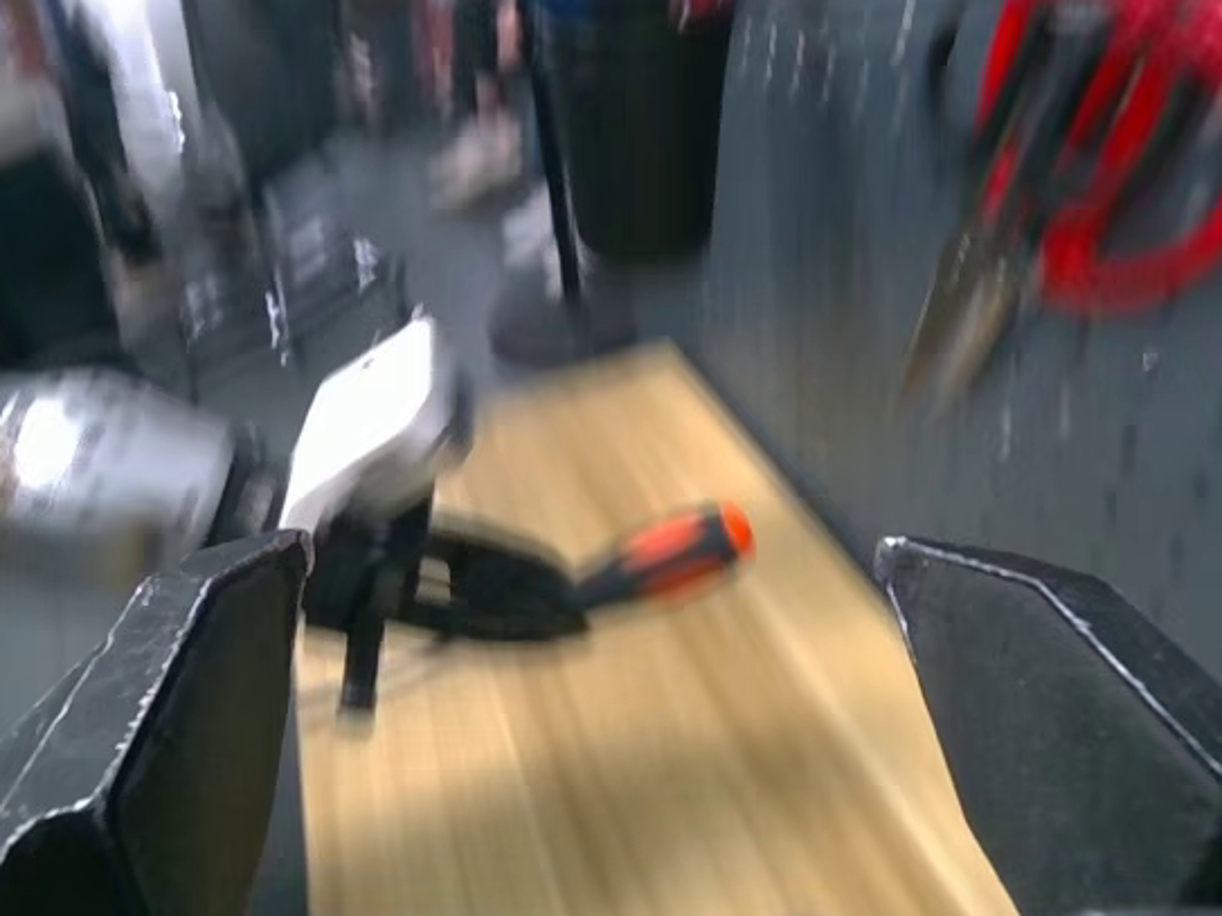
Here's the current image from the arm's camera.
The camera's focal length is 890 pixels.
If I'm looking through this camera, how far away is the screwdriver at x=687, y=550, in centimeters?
30.2 cm

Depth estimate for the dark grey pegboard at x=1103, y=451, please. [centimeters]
27.7 cm

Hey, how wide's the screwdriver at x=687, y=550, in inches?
1.0 in

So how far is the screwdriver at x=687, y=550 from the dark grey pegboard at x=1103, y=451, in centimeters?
13.3 cm

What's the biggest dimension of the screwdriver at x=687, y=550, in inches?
2.5 in

